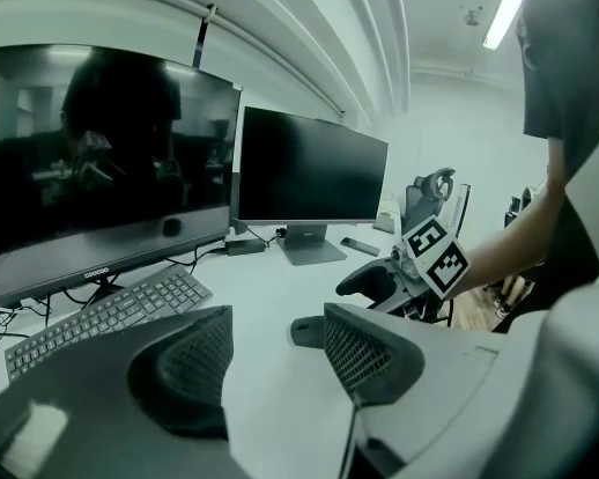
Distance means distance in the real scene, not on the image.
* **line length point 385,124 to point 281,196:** 2872 millimeters
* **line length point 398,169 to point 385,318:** 3066 millimeters
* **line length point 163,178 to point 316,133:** 416 millimeters
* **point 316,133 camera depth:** 456 millimeters
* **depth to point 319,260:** 584 millimeters
